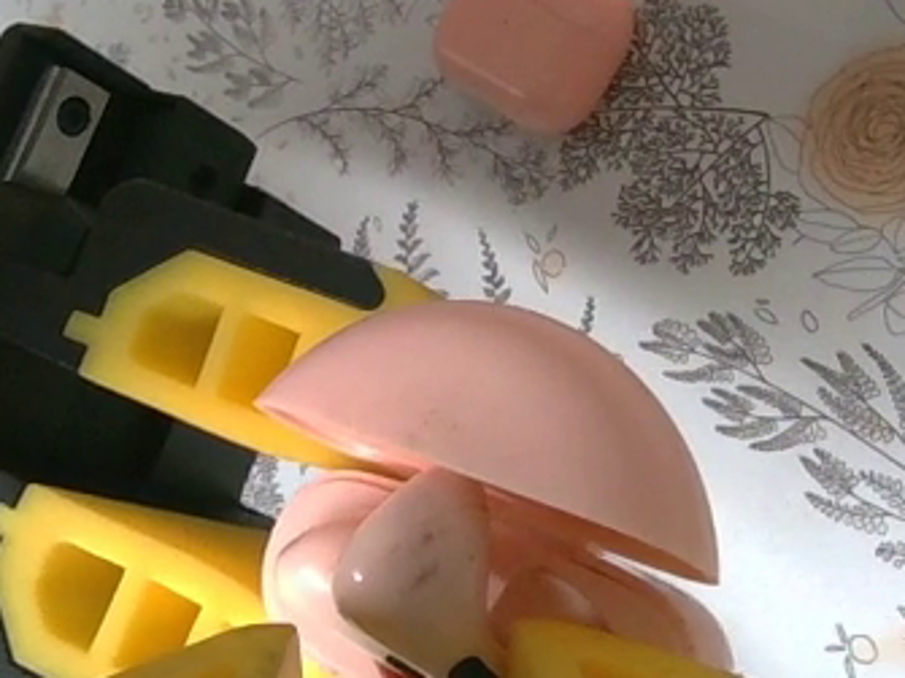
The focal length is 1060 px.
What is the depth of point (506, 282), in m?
0.299
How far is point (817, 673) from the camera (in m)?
0.225
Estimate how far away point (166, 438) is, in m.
0.168
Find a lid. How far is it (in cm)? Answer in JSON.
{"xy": [501, 395], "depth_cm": 9.1}
